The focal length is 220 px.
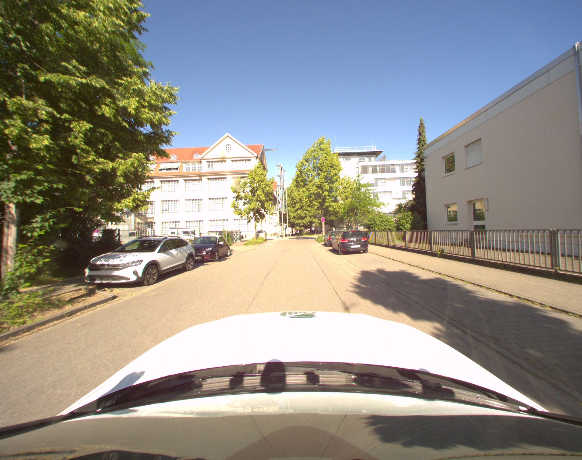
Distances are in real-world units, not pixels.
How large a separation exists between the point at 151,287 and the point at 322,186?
889 inches

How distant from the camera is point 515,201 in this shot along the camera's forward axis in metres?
11.3

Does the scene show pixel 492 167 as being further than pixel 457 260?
Yes

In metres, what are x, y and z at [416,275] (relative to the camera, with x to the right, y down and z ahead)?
(3.76, 1.43, 6.76)

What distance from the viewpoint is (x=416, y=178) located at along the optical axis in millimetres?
22586

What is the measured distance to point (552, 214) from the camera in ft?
31.8

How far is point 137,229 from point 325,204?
4272 cm

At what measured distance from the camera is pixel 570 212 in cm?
907

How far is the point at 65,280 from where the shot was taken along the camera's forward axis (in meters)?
7.66

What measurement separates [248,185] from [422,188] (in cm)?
2030

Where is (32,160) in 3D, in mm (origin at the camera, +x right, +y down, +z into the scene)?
(-5425, -1385, 4506)

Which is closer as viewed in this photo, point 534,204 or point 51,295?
point 51,295

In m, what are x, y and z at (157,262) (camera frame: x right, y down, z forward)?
(-4.61, 1.12, 7.29)

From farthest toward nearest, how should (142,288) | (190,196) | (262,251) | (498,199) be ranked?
(190,196) → (262,251) → (498,199) → (142,288)

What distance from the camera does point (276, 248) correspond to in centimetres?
2014

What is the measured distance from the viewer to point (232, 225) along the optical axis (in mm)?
52415

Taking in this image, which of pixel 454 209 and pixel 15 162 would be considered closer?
pixel 15 162

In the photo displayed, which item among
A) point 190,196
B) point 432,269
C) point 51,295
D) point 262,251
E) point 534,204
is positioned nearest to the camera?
point 51,295

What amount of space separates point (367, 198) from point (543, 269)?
1703 inches

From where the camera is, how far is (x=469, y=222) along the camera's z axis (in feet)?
47.5

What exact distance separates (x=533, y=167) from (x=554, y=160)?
0.81 metres

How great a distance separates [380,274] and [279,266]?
413 centimetres

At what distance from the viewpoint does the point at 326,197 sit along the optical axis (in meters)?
27.2
